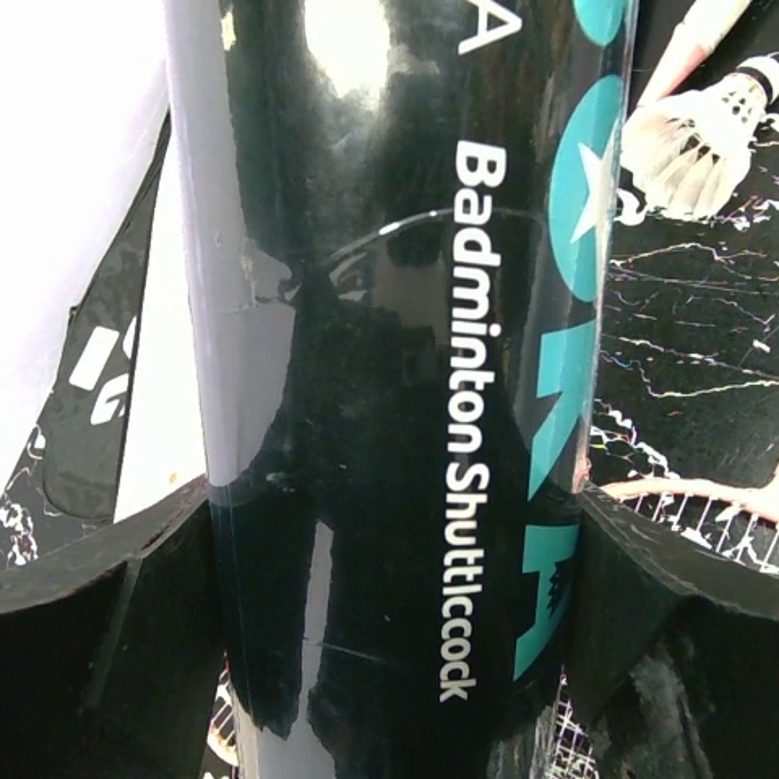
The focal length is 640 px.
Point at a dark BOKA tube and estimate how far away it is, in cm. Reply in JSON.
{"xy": [401, 161], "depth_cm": 7.5}
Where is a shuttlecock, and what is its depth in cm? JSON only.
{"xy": [685, 154], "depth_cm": 34.0}
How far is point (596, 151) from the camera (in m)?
0.084
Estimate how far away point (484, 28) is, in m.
0.072
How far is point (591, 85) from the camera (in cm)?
8.0
